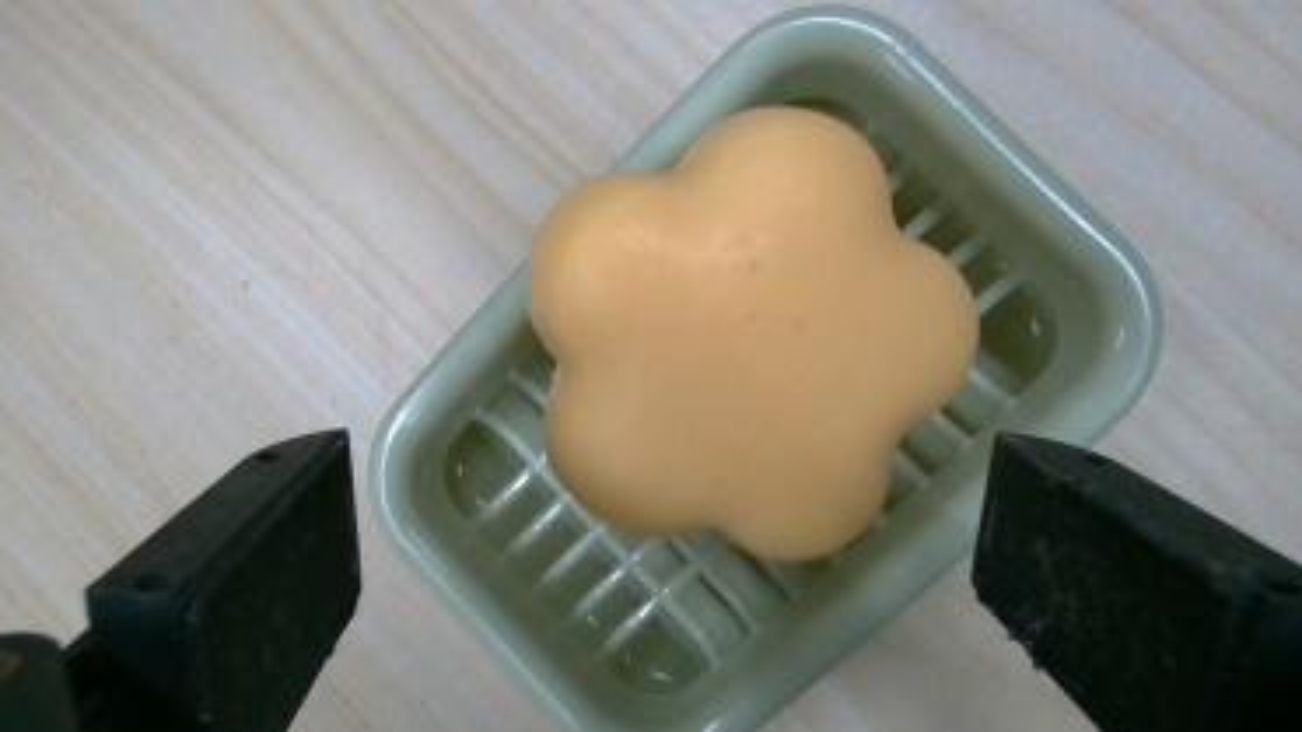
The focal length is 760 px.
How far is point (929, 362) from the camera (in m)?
0.11
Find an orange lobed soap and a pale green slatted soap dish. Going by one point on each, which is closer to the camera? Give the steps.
Orange lobed soap: pixel (757, 327), depth ≈ 10.4 cm
Pale green slatted soap dish: pixel (659, 639), depth ≈ 15.4 cm
Compare the depths: 10.4 < 15.4
Answer: orange lobed soap
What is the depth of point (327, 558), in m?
0.09
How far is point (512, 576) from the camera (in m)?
0.15
